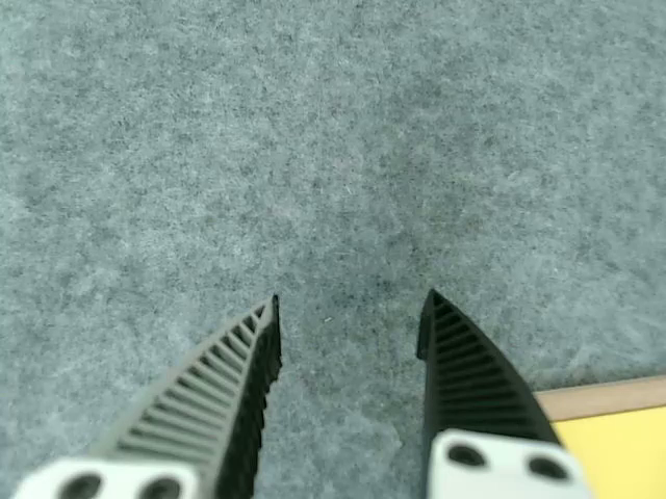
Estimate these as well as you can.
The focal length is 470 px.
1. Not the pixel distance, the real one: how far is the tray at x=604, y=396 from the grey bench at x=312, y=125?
14.9 cm
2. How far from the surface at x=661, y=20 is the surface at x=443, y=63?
12.0 cm
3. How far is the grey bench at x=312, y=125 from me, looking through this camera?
19.8 cm
